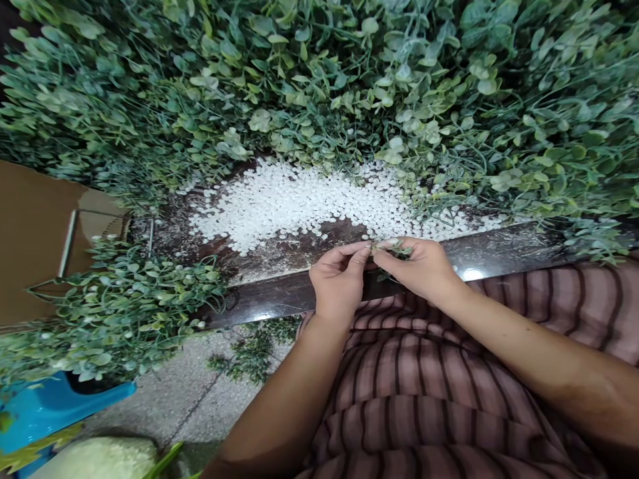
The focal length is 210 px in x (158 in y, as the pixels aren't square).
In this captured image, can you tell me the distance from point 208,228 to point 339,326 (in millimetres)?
302

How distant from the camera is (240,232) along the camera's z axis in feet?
1.172

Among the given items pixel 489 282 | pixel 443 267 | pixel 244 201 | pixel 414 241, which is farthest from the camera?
pixel 244 201

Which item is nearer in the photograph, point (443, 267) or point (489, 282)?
point (443, 267)

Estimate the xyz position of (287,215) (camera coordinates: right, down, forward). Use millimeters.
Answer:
(-45, -49, 329)

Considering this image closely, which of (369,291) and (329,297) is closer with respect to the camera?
(329,297)

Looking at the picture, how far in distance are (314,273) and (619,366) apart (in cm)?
26.9

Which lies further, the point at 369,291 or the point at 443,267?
the point at 369,291

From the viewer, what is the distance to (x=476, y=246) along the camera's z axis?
23.2 centimetres

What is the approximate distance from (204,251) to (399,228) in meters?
0.324

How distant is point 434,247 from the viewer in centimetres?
19.3

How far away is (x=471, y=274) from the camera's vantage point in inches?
9.07

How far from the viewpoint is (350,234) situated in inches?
11.74

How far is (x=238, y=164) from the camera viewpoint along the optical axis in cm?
40.2

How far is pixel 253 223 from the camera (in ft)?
1.143

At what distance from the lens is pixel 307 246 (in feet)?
1.049

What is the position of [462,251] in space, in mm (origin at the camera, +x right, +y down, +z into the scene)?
(179, 19, 237)

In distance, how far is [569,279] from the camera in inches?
7.14

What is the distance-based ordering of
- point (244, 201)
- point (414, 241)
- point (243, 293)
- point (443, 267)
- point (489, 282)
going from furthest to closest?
point (244, 201) → point (243, 293) → point (489, 282) → point (414, 241) → point (443, 267)

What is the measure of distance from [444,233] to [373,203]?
110mm

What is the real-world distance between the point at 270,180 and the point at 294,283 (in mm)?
223

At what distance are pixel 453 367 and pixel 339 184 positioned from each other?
1.062 feet

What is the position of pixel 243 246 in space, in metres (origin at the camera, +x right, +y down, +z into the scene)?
(-0.116, 0.014, 0.353)
